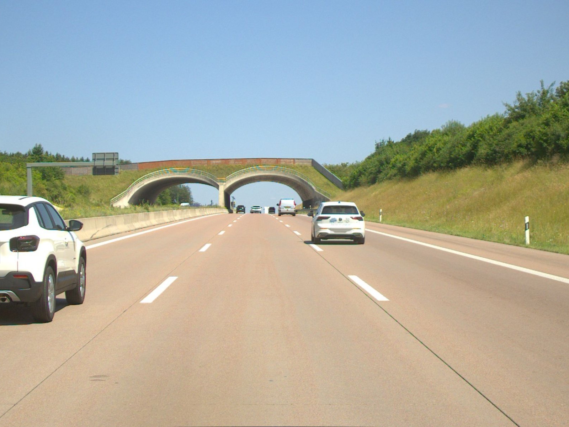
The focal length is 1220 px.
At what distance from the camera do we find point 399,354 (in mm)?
11993

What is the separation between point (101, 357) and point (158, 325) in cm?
292

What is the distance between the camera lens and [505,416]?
28.3 feet

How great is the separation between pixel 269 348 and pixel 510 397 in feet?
11.5

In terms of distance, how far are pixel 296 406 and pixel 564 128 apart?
2677 inches

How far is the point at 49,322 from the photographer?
14.9 m

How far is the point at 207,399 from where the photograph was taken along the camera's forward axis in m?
9.24

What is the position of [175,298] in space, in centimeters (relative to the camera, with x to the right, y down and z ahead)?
(-166, 128, 1844)

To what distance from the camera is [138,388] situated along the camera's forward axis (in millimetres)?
9757

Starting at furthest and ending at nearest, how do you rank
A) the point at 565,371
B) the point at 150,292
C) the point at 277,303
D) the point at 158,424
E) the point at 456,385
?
the point at 150,292, the point at 277,303, the point at 565,371, the point at 456,385, the point at 158,424

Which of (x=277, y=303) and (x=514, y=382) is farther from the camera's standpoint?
(x=277, y=303)

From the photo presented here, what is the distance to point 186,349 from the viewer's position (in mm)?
12247

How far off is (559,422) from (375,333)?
17.8 feet

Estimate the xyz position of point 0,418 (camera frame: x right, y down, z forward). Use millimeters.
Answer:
(-1974, 1420, 8464)

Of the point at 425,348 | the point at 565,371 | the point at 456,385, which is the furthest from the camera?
the point at 425,348

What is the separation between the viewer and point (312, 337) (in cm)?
1348

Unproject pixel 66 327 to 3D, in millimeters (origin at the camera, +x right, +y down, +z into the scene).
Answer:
(-2572, 1332, 14360)

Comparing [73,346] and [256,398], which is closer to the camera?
[256,398]

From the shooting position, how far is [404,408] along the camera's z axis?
893cm

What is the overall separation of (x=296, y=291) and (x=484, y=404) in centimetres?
1079

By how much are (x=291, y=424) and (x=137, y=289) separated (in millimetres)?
12182

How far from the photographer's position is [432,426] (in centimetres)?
819

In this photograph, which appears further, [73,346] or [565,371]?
[73,346]
